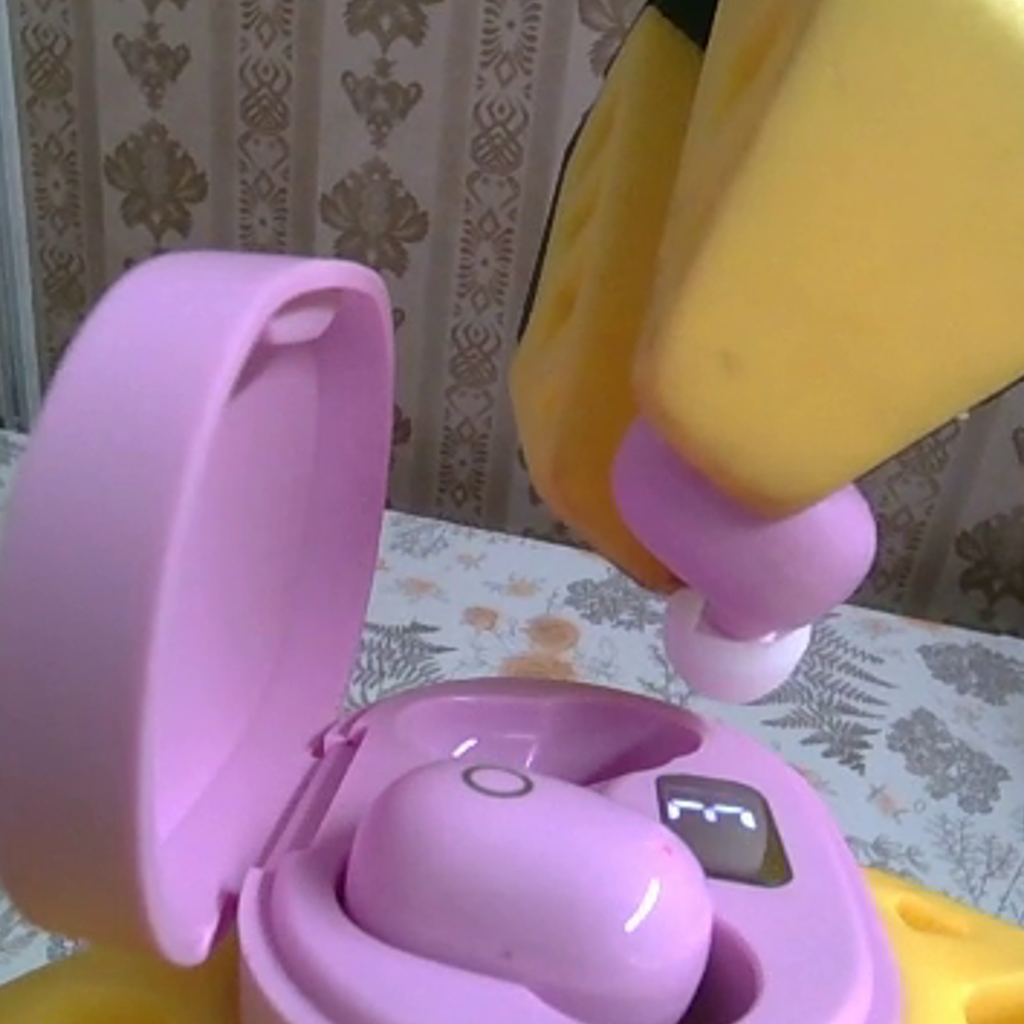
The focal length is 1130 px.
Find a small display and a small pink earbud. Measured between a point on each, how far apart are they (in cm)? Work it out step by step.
Small display: at (718, 817), depth ≈ 8.5 cm
Small pink earbud: at (487, 869), depth ≈ 6.8 cm
Offset in the image plane ≈ 1.7 cm
Depth offset = 8.5 - 6.8 = 1.7 cm
Total distance = √(offset in the image plane² + depth offset²) = √(1.7² + 1.7²) = 2.4 cm
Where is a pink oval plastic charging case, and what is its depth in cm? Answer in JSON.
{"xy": [177, 773], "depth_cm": 7.6}
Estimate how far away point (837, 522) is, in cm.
8.3
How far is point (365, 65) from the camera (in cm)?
63.8
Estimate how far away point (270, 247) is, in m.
0.700
